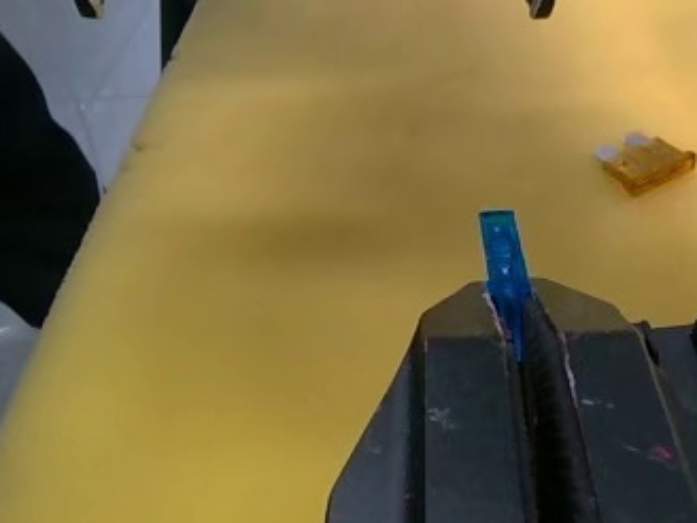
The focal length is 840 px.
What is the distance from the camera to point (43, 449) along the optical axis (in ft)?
0.534

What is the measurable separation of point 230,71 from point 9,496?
0.142 metres

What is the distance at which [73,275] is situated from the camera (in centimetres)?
19.9

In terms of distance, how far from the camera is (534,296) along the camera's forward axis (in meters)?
0.095

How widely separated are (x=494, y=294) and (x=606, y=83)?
0.147 m

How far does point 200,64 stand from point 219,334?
0.115 meters

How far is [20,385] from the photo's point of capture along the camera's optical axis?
177 millimetres

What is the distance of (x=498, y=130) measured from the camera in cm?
21.3

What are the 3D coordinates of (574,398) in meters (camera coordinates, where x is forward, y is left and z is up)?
(0.069, -0.019, -0.011)

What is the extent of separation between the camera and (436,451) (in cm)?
6.5

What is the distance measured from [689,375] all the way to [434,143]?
11.2 centimetres

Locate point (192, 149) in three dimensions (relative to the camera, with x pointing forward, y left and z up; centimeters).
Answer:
(22.8, 4.1, 3.0)

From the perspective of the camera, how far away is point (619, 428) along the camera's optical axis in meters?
0.065

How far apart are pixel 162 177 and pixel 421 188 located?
6.9cm

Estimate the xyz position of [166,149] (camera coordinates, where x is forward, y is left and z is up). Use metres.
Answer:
(0.230, 0.049, 0.030)

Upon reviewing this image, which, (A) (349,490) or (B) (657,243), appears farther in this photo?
(B) (657,243)

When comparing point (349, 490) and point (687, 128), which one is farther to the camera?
point (687, 128)

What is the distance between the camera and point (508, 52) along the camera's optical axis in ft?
0.787

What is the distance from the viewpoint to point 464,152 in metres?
0.209

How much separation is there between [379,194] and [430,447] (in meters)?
0.139
